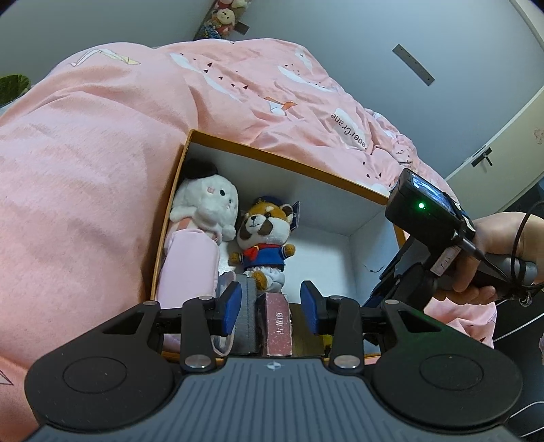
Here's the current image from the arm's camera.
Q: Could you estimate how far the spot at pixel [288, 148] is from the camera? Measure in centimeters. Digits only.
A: 43.9
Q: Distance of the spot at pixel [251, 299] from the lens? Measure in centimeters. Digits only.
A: 22.8
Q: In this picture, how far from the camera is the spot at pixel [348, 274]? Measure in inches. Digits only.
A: 15.7
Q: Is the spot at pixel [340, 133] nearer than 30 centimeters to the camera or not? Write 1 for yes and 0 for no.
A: 0
